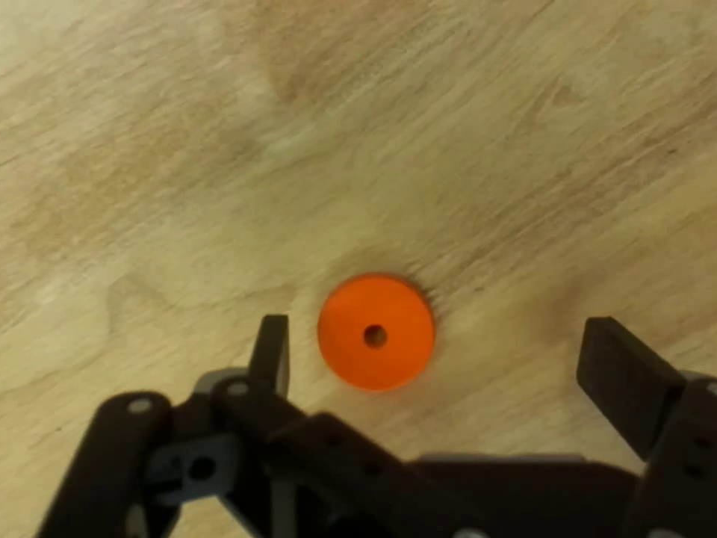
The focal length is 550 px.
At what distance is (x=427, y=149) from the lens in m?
0.175

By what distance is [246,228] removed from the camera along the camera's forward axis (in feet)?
0.590

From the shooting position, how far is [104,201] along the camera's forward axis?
18.2cm

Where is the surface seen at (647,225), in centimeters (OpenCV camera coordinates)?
(8.9, -1.3, 17.4)

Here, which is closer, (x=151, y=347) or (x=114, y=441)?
(x=114, y=441)

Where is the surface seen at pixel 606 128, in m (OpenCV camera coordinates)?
(0.076, -0.043, 0.172)

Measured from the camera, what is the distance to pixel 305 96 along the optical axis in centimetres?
17.6

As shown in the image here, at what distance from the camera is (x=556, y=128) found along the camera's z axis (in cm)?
17.3

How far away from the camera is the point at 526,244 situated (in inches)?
6.93

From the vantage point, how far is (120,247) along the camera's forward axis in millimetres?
183

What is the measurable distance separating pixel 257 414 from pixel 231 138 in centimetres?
10.5

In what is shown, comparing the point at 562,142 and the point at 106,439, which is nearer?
the point at 106,439

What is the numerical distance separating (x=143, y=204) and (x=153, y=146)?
20 millimetres

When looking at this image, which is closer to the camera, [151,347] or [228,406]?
[228,406]

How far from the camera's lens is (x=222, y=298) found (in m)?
0.182

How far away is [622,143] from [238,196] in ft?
0.398

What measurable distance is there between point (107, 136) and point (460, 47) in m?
0.119

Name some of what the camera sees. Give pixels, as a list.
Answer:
- orange ring (401, 347)
